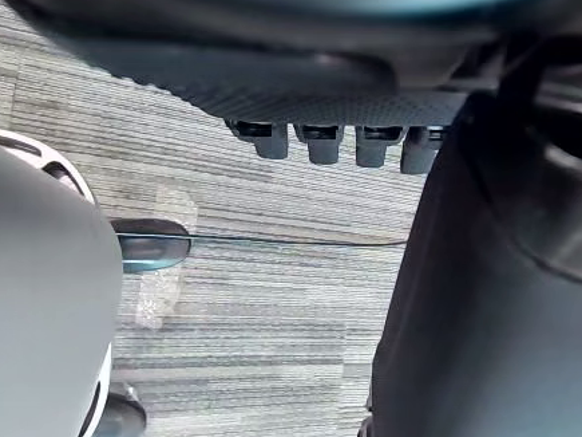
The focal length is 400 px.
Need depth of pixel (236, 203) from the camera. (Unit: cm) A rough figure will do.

56 centimetres

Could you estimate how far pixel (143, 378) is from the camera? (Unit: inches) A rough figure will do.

22 inches

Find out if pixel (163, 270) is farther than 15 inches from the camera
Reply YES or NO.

YES

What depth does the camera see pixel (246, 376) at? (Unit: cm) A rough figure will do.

58 centimetres

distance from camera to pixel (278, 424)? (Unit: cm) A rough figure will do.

59 centimetres

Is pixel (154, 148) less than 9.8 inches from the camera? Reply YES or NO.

NO

